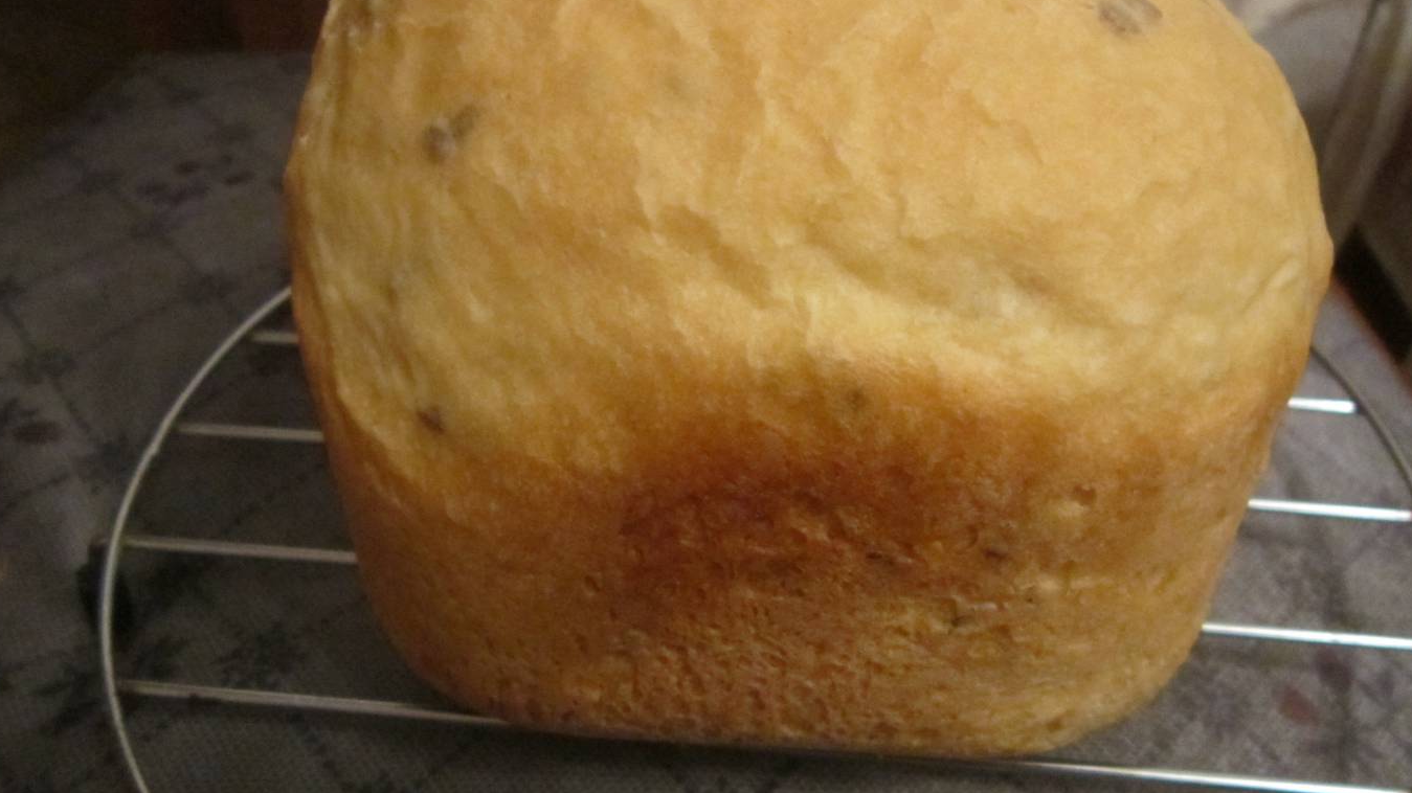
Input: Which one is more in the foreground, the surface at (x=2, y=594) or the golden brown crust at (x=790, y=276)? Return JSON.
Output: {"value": "golden brown crust at (x=790, y=276)"}
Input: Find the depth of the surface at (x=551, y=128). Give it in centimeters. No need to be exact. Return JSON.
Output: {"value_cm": 25}
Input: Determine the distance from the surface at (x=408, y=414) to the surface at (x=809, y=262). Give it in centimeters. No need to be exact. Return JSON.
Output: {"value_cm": 7}
